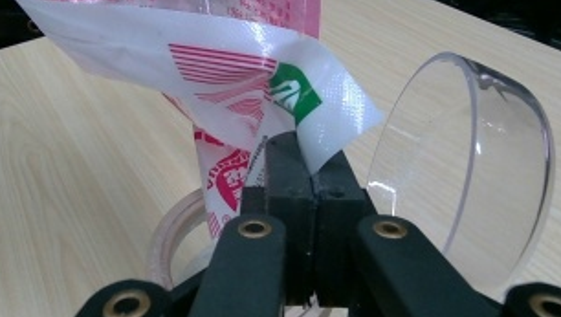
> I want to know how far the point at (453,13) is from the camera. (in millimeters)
520 millimeters.
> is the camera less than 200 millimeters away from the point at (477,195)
Yes
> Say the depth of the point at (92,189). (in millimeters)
Approximately 303 millimeters.
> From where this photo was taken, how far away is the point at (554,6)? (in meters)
Roughly 1.408 meters.
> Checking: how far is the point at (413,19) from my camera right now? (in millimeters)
Approximately 506 millimeters.
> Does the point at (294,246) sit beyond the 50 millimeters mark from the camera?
Yes
